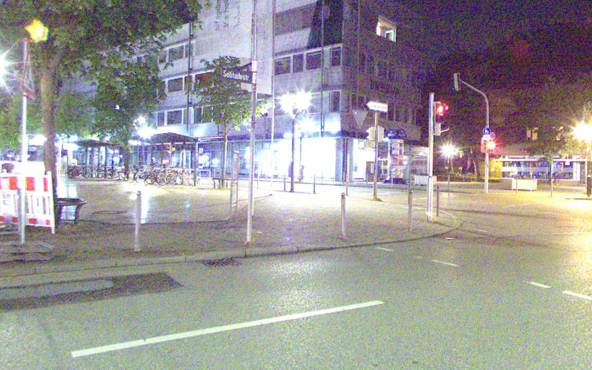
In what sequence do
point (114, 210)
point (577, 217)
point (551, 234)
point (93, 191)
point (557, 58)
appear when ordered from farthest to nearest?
point (557, 58) > point (93, 191) > point (577, 217) > point (114, 210) > point (551, 234)

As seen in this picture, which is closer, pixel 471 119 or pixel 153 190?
pixel 153 190

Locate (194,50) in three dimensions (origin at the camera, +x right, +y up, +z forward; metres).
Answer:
(-2.68, 3.38, 12.34)

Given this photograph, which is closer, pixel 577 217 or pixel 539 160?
pixel 577 217

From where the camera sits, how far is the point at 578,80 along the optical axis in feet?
136

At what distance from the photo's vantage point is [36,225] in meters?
9.06

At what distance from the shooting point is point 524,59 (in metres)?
65.6

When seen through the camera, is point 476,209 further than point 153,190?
No

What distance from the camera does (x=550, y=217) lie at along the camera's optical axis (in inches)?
567

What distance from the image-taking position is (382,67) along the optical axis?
43567mm

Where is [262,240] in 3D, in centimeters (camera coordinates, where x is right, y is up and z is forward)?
(-60, -93, 846)

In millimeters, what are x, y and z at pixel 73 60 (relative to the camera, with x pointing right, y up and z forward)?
(-4685, 2506, 9896)

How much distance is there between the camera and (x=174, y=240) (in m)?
8.30

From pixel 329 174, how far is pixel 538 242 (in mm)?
30774

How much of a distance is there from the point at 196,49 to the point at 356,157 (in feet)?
99.4

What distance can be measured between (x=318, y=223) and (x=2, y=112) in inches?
2168

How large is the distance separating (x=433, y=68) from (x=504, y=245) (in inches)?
2605

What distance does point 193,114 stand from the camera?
51193 mm

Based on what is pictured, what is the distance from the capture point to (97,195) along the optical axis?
53.9 ft

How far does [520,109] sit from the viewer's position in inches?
2076

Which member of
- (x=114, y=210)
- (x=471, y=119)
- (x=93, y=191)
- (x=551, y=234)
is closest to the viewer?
(x=551, y=234)

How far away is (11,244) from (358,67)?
38291mm

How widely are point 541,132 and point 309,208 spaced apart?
36.6 meters
